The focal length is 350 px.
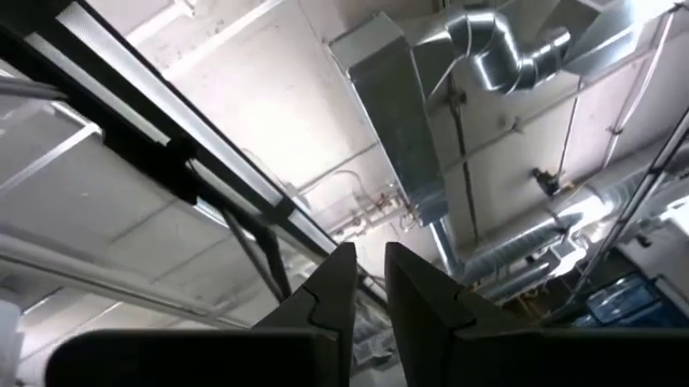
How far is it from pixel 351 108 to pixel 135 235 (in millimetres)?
1585

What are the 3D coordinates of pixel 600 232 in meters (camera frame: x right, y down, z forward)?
(3.039, 0.425, 4.088)

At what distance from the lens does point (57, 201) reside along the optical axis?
73.02 inches

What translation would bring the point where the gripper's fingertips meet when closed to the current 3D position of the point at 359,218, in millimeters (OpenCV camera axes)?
(121, 151, 2580)

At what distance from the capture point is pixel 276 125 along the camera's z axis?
1.90m

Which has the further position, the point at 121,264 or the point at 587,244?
the point at 587,244

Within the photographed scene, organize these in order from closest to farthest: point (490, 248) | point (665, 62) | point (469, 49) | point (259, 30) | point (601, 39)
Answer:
point (259, 30)
point (469, 49)
point (601, 39)
point (665, 62)
point (490, 248)

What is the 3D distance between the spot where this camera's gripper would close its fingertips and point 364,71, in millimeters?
1621

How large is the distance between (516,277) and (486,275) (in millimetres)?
466

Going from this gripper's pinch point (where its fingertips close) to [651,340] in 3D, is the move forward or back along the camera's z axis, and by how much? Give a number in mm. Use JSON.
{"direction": "back", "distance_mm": 73}

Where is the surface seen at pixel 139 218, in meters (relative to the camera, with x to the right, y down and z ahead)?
(-1.234, 0.135, 2.130)

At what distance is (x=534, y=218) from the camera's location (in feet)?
12.65

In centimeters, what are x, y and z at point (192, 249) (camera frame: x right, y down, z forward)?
(-106.8, 38.1, 250.0)

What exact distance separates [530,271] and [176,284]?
3.91 m

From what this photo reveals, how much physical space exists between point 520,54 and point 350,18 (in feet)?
3.88

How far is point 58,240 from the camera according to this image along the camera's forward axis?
2.02m

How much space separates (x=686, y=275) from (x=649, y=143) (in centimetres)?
198.0

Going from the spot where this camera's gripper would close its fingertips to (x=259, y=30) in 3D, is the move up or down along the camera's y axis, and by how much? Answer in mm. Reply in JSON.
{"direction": "up", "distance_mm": 751}

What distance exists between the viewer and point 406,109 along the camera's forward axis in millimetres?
1865

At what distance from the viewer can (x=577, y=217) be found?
383.4cm

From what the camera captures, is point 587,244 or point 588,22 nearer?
point 588,22

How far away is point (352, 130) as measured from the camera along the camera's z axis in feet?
6.90

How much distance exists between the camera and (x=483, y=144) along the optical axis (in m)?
2.78

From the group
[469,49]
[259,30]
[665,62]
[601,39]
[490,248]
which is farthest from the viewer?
[490,248]

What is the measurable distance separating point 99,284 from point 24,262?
43.4 centimetres

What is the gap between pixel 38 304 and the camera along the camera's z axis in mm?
2297

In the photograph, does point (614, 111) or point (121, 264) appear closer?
point (121, 264)
